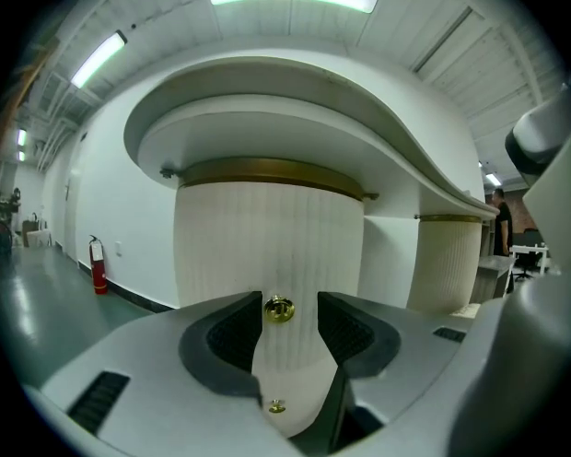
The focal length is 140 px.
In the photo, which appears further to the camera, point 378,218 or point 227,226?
point 378,218

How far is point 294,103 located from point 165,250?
95.6 cm

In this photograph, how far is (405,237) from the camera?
0.681 metres

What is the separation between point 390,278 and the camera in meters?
0.686

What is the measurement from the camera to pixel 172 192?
2.162 ft

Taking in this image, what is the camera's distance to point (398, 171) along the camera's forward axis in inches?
5.18

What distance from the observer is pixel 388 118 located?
74 mm

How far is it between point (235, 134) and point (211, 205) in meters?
0.070

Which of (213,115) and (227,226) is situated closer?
(213,115)

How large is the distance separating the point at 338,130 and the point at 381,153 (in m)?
0.054

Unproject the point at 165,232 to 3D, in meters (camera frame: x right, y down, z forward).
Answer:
(-0.699, 0.027, 0.668)

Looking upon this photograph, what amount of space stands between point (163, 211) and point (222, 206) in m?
0.851

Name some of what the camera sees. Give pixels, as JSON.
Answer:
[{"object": "cream ribbed round cabinet", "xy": [270, 239]}, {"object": "brass knob", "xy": [278, 310]}]

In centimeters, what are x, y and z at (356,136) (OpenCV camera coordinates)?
(5.6, -7.2, 8.9)

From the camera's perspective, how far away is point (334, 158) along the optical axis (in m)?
0.127

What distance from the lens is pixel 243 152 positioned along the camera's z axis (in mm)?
123

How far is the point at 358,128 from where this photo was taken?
3.43 inches
